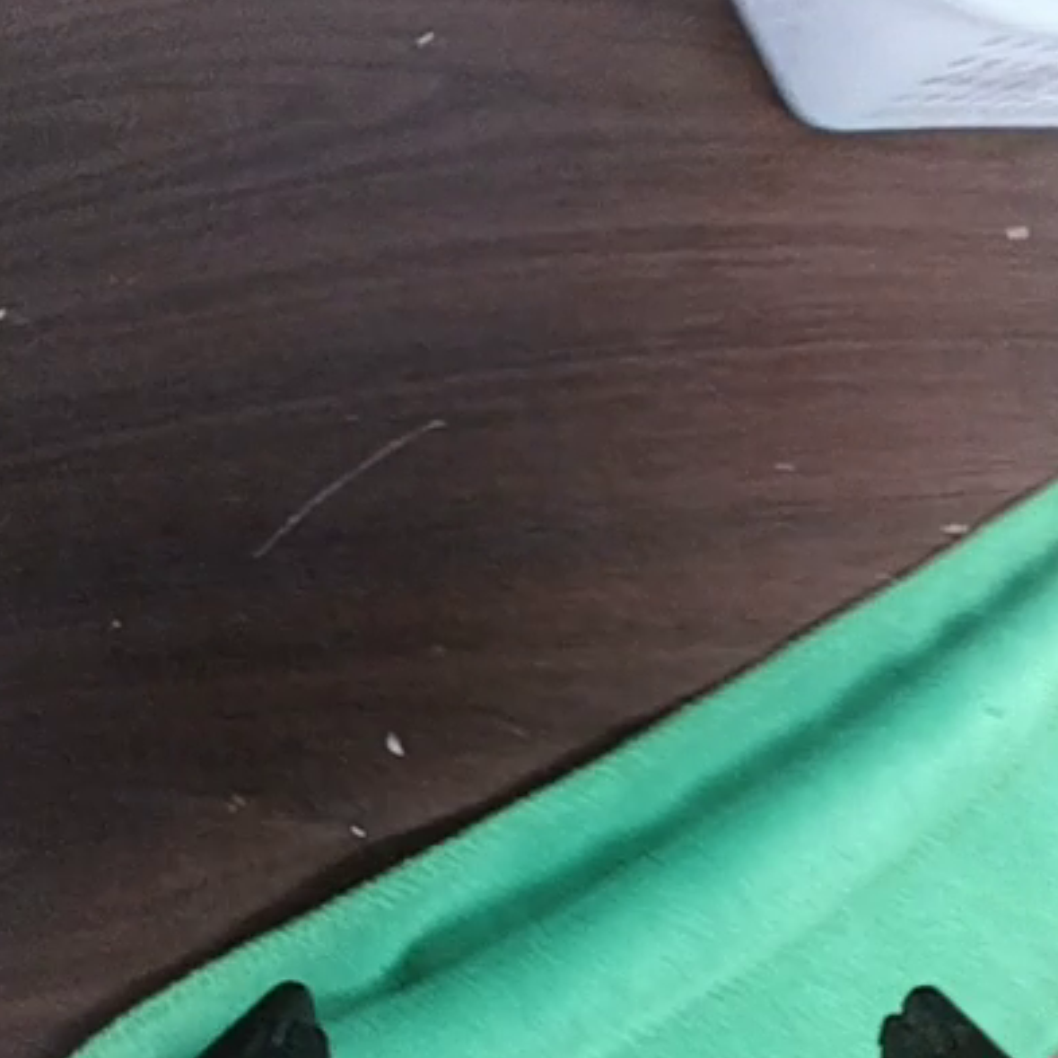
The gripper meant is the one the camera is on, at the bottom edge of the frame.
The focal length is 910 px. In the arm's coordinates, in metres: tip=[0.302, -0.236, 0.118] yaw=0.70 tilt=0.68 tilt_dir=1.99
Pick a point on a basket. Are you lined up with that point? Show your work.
Basket: at (900, 12)
Spot straight below the gripper: (502, 910)
Gap right in the picture ≈ 0.076 m
Gap up in the picture ≈ 0.201 m
Picture right, in the arm's axes = (cos(yaw), sin(yaw)) = (cos(0.70), sin(0.70)) = (0.765, 0.644)
Picture up, in the arm's axes = (-sin(yaw), cos(yaw)) = (-0.644, 0.765)
Move = gap right · picture right + gap up · picture up = 0.076 · (0.765, 0.644) + 0.201 · (-0.644, 0.765) = (-0.071, 0.203) m
Goal = tip + move = (0.302, -0.236) + (-0.071, 0.203) = (0.231, -0.033) m
Distance to move = √((-0.071)² + 0.203²) = 0.215 m
Lined up (within 0.02 m)? 0.215 ≥ 0.02, so no
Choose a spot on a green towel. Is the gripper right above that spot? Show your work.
Green towel: at (983, 792)
Spot straight below the gripper: (502, 910)
Gap right in the picture ≈ 0.126 m
Gap up in the picture ≈ 0.024 m
Picture right, in the arm's axes = (cos(yaw), sin(yaw)) = (cos(0.70), sin(0.70)) = (0.765, 0.644)
Picture up, in the arm's axes = (-sin(yaw), cos(yaw)) = (-0.644, 0.765)
Move = gap right · picture right + gap up · picture up = 0.126 · (0.765, 0.644) + 0.024 · (-0.644, 0.765) = (0.081, 0.100) m
Goal = tip + move = (0.302, -0.236) + (0.081, 0.100) = (0.383, -0.136) m
Distance to move = √(0.081² + 0.100²) = 0.129 m
Lined up (within 0.02 m)? 0.129 ≥ 0.02, so no
